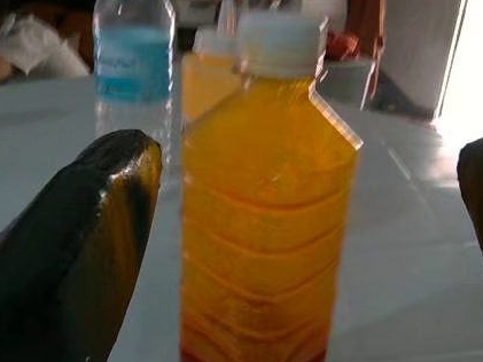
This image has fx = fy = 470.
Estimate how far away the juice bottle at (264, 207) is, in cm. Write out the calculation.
Actual size ≈ 5.4 cm
Edge pixels: (182, 207), (349, 209)
Size in the image = sqrt((349 - 182)^2 + (209 - 207)^2) = 167 px
Distance = focal length * actual size / size in the image = 470 * 5.4 / 167 = 15.2 cm
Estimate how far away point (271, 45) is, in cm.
14.0
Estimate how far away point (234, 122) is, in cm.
14.1
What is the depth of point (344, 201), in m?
0.151
